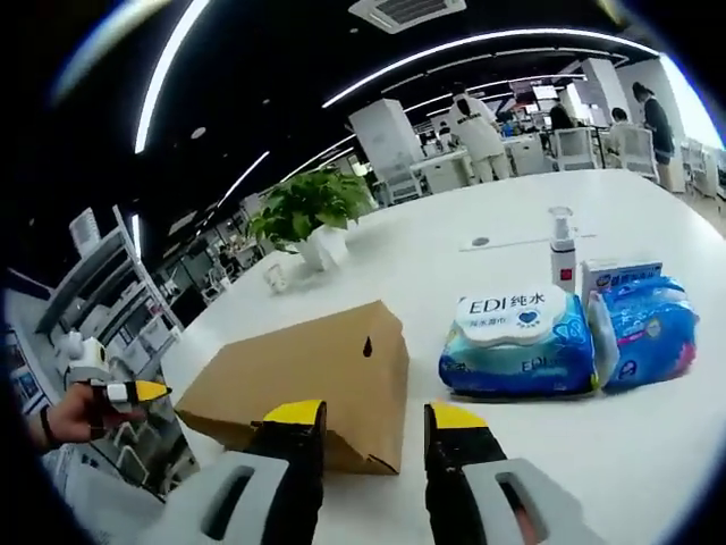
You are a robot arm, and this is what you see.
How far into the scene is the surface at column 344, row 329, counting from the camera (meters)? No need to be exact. approx. 0.22 m
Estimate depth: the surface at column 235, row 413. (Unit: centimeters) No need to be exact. approx. 16 cm
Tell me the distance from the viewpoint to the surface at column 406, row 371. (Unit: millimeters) approx. 264 mm
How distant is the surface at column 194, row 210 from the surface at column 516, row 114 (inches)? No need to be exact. approx. 312 in
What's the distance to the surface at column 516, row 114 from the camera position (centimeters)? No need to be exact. approx. 363 cm
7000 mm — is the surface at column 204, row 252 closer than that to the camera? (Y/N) Y
